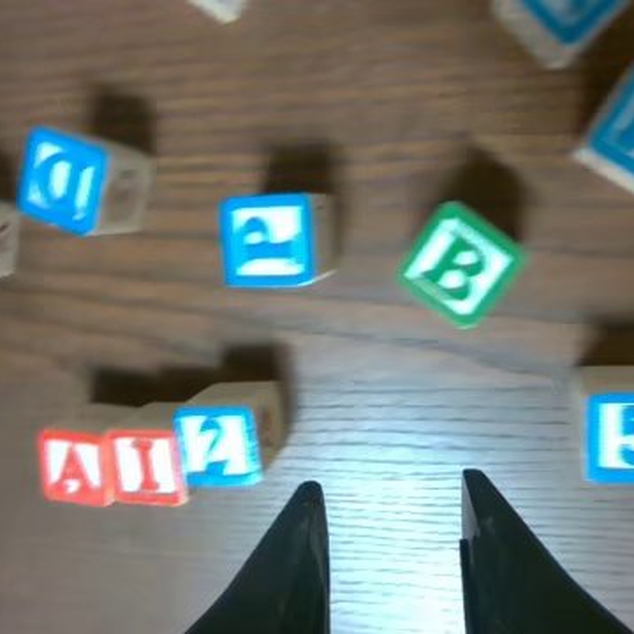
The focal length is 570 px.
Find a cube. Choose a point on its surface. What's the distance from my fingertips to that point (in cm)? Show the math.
Where the fingertips would meet: pixel (375, 524), depth ≈ 9.5 cm
Cube: pixel (87, 175), depth ≈ 19.5 cm
Forward = object depth - fingertip depth = 19.5 - 9.5 = 10.0 cm
Right of the fingertips ≈ -9.9 cm
Down from the fingertips ≈ -8.3 cm
Distance = √(forward² + right² + down²) = √(10.0² + (-9.9)² + (-8.3)²) = 16.3 cm
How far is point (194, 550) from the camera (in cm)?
25.3
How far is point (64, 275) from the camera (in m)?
0.238
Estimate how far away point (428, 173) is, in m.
0.203
